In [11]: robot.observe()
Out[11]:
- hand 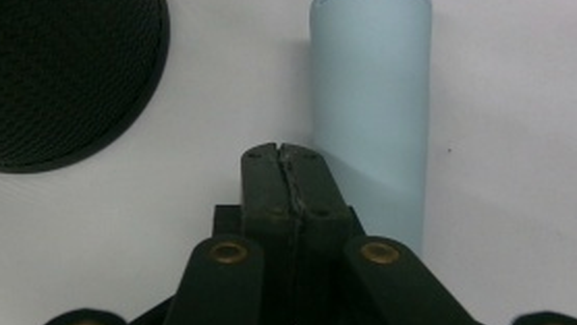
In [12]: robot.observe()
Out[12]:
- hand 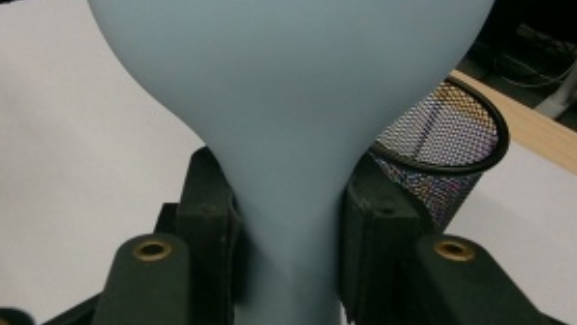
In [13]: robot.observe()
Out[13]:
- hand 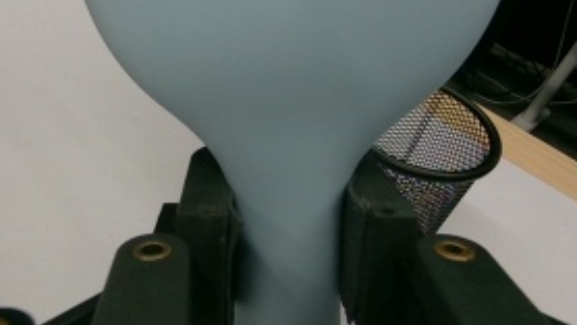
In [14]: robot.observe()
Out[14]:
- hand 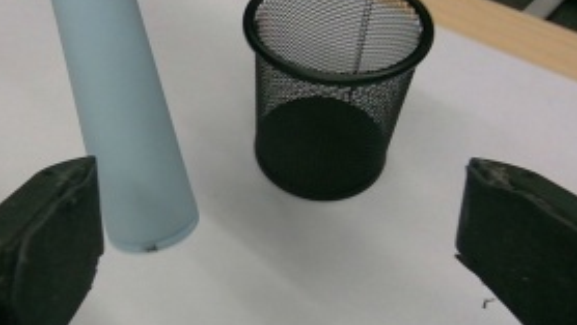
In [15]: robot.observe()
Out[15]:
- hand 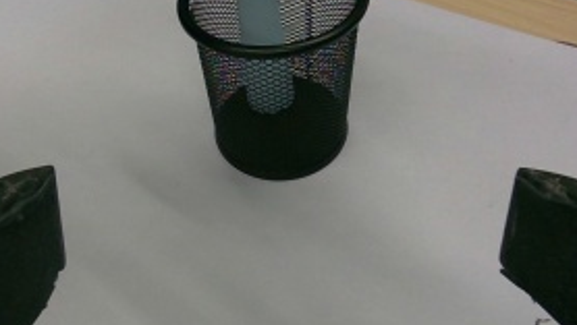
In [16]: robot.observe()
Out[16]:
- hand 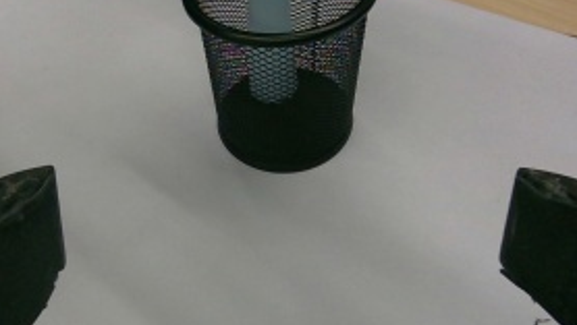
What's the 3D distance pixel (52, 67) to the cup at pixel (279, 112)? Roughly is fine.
200 mm
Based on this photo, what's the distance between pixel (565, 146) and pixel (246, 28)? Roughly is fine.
190 mm
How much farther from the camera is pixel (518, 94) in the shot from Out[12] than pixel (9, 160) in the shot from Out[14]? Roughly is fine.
1373 mm
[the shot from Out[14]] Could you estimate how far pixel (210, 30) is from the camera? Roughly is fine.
366 mm
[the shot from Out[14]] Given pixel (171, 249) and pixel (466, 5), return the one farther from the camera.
Pixel (466, 5)
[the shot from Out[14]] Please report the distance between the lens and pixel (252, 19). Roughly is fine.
215 mm
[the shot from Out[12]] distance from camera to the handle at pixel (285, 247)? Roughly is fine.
86 mm
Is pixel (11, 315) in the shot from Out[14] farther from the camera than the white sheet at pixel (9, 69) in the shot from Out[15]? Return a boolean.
False
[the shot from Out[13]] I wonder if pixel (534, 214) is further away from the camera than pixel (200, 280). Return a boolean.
True
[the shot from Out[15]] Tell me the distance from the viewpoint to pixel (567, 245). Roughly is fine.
79 mm
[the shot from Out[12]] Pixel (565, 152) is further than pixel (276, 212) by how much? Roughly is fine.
350 mm
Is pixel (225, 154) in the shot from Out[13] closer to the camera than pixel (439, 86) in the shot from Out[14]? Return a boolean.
True
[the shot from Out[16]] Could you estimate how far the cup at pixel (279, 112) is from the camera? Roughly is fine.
222 mm
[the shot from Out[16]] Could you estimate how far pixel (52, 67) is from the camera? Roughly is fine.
316 mm
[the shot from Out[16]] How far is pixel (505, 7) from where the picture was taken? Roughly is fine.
377 mm
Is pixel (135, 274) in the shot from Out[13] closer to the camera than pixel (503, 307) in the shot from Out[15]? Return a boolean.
True
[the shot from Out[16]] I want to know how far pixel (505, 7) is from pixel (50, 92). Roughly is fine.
356 mm
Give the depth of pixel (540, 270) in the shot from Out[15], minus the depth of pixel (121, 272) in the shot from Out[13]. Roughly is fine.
21 mm
